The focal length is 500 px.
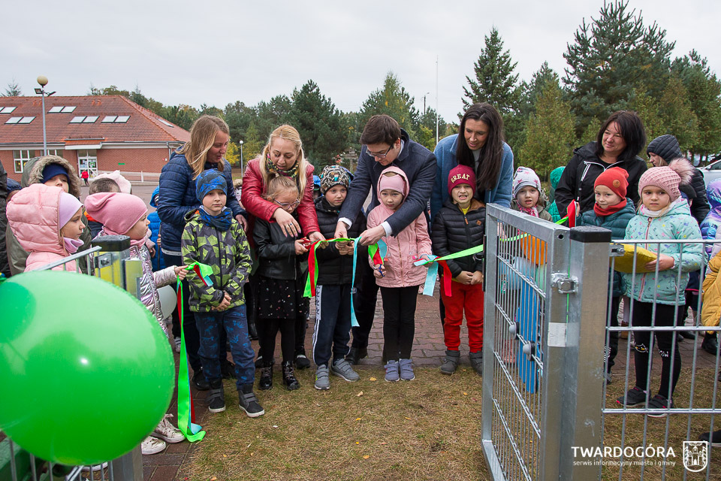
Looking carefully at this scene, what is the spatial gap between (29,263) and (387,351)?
2.69 metres

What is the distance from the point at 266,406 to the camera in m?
3.71

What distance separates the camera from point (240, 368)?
142 inches

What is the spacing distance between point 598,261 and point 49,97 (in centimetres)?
6929

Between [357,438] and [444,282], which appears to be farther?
[444,282]

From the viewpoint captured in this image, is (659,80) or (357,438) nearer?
(357,438)

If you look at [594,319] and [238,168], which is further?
[238,168]

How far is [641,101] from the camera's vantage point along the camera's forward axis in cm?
2597

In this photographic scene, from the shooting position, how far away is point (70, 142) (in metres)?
49.7

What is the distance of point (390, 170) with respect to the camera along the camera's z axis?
4066 millimetres

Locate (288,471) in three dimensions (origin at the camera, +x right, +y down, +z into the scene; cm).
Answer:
(-42, 134, 290)

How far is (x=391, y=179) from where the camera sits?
402 cm

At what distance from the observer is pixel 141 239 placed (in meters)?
3.42

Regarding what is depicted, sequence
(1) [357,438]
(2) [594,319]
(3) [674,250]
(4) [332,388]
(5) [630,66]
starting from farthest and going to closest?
(5) [630,66] → (4) [332,388] → (1) [357,438] → (3) [674,250] → (2) [594,319]

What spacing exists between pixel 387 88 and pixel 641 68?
2560 cm

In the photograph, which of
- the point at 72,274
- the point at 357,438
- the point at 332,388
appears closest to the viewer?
the point at 72,274

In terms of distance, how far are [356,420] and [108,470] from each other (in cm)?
182

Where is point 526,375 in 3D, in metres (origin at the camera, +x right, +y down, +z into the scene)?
(0.69, 0.56, 2.10)

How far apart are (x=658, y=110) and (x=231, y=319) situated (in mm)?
31387

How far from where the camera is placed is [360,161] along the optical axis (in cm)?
439

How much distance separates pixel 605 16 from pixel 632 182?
3440 centimetres

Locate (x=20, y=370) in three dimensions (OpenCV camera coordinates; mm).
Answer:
(-704, 268, 1039)

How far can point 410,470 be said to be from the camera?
9.53ft
